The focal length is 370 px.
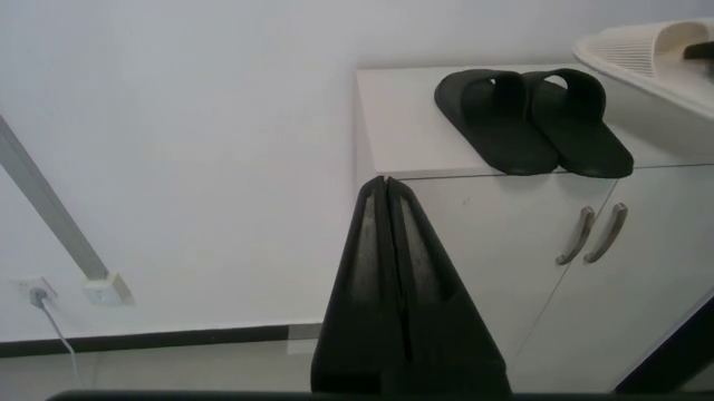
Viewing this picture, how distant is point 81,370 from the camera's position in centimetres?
78.3

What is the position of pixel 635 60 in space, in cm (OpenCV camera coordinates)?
(23.4, -11.8, 29.1)

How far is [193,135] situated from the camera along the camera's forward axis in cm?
50.4

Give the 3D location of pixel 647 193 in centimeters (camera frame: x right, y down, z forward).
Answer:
(27.4, -0.9, 32.6)

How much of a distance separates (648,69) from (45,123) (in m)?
0.677

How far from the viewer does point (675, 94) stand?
0.878 ft

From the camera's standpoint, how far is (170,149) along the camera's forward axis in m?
0.514

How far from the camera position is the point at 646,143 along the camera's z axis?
0.321 meters

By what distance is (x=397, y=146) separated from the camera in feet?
1.005

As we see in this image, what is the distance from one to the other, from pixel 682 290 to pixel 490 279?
26.6cm

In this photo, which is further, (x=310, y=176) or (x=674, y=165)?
(x=310, y=176)

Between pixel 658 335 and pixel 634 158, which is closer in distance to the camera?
pixel 634 158

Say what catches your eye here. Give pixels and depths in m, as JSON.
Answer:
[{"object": "black slippers", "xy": [536, 106], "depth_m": 0.342}, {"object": "handles", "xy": [609, 236], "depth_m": 0.344}]

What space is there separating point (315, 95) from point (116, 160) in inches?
12.05

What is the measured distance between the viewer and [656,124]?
34.8cm

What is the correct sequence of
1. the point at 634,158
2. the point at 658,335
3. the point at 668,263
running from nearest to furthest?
the point at 634,158, the point at 668,263, the point at 658,335

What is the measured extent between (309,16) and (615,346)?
0.627 meters

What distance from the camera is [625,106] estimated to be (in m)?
0.379
